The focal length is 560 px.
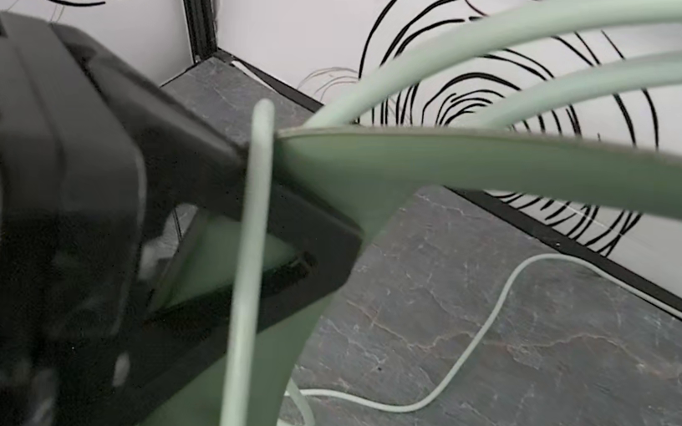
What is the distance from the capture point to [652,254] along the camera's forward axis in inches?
22.47

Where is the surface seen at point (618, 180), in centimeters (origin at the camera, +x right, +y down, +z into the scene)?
(3.5, -0.4, 8.1)

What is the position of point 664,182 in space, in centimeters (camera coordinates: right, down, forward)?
(3.8, -0.4, 7.8)

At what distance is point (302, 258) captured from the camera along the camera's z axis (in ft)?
0.435

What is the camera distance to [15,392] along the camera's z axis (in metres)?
0.055

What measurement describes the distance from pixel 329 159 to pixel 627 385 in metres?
0.454

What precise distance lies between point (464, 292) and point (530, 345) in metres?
0.065

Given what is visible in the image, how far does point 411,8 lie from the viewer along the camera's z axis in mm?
605

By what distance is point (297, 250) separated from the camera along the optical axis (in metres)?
0.132

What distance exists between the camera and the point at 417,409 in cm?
45.6

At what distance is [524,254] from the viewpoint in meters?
0.564

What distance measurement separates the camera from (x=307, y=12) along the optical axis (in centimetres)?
69.4

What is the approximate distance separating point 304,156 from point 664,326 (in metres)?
0.500

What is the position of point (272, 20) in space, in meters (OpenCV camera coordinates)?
(-0.097, -0.241, 0.739)

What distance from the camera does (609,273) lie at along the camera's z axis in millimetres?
579
